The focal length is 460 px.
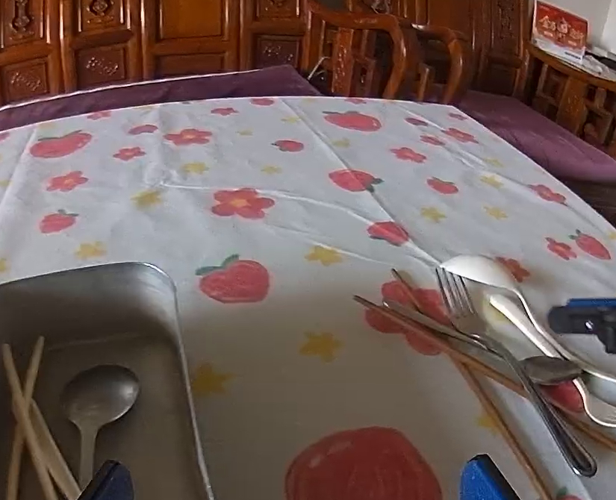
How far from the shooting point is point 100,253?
32.8 centimetres

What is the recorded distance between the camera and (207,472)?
0.20 m

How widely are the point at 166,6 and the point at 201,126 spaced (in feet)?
2.61

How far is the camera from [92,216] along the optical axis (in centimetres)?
36.9

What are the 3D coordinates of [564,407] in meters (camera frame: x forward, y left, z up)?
(0.253, -0.169, -0.095)

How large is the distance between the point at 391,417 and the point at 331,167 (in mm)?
306

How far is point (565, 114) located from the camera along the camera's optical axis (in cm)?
130.8

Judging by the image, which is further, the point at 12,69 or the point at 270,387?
the point at 12,69

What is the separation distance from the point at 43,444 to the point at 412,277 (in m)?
0.27

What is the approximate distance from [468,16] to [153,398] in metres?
1.57

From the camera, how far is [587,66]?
1470 mm

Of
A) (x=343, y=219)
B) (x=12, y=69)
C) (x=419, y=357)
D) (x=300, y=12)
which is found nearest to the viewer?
(x=419, y=357)

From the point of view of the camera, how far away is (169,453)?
203 mm

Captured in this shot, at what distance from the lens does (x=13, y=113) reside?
94.4cm

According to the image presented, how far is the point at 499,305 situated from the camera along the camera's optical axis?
0.32 meters

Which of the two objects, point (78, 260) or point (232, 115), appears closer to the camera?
point (78, 260)

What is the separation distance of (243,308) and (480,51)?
4.882 feet

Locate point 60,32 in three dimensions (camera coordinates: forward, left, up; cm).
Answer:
(101.7, 64.9, 62.5)

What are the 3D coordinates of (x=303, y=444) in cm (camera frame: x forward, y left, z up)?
(21.7, 0.2, -9.8)

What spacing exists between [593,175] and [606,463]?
1.03 m

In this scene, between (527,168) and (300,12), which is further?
(300,12)

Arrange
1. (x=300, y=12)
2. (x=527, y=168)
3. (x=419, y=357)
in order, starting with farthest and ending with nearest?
(x=300, y=12)
(x=527, y=168)
(x=419, y=357)

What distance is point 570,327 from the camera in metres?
0.26
